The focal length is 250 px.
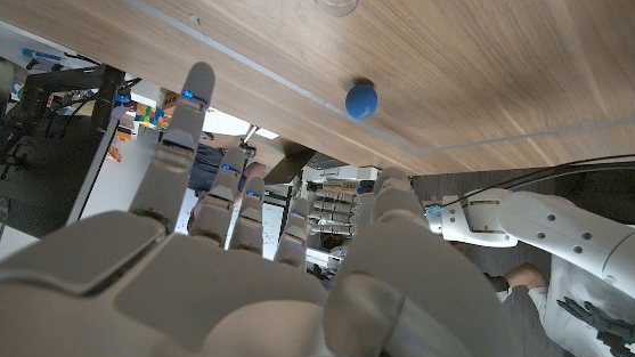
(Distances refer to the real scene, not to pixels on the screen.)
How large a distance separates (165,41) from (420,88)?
44.0 cm

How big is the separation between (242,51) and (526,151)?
2.123 feet

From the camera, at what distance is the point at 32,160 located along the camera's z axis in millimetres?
731

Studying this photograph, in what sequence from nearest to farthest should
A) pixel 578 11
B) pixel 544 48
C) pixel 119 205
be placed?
1. pixel 578 11
2. pixel 544 48
3. pixel 119 205

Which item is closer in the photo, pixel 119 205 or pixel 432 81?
pixel 432 81

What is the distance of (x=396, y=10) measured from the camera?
12.54 inches

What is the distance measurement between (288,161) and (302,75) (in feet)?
2.287

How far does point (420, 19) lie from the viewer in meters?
0.327

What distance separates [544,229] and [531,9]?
0.263 m

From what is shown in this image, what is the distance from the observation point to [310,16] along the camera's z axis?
13.44 inches

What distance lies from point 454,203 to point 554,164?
0.405 m

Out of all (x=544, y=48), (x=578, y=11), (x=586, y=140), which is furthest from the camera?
(x=586, y=140)

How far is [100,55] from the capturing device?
19.28 inches

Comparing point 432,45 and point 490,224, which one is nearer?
point 432,45

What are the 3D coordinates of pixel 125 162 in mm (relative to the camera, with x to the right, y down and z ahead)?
(-1571, -120, 1944)

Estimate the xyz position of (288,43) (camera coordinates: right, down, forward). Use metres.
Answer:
(-0.045, -0.188, 0.392)

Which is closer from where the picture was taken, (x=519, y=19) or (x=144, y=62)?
(x=519, y=19)

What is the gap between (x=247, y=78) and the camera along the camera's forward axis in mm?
499

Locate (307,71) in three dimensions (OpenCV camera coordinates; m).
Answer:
(-0.020, -0.173, 0.453)

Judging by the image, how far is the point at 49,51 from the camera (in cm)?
65.1

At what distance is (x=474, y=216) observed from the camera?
0.442 metres

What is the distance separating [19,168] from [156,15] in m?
0.828

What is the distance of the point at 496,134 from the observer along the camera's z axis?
0.574 metres
